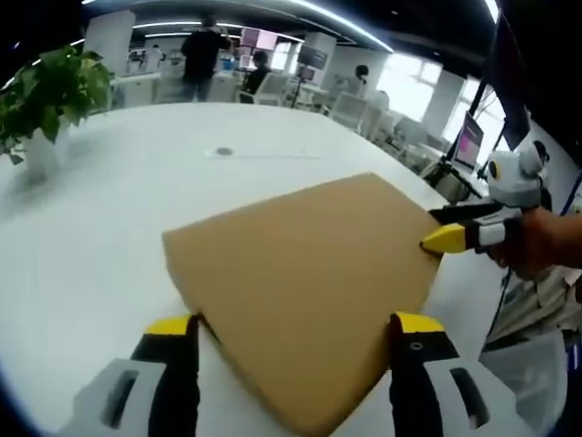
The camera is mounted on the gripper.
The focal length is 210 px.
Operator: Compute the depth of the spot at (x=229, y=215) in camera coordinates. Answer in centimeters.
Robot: 15.1 cm
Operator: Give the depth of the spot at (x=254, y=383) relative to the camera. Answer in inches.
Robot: 2.8 in
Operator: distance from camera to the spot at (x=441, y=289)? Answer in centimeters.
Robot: 27.6 cm
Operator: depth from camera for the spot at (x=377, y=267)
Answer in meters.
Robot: 0.145 m
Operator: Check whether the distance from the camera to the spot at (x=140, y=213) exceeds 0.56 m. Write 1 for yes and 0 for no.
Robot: 0
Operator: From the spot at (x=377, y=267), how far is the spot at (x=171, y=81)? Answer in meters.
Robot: 3.217 m
